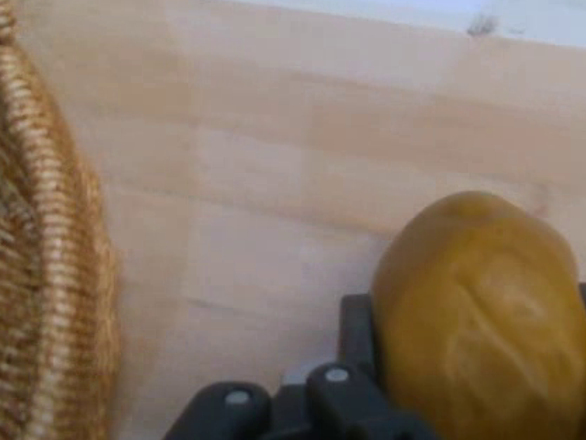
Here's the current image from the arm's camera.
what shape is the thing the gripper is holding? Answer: rounded and a bit lumpy
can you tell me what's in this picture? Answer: a dark gripper is holding a shiny brownish-yellow rounded object over a pale wooden surface, with part of a woven basket on the left.
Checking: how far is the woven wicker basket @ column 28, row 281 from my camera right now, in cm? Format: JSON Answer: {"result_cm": 27.5}
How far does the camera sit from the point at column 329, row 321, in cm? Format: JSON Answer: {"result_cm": 26.0}
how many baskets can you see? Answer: there's one basket in view.
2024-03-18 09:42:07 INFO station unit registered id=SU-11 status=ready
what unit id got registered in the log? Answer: SU-11
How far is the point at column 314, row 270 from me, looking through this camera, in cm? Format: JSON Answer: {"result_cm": 26.5}
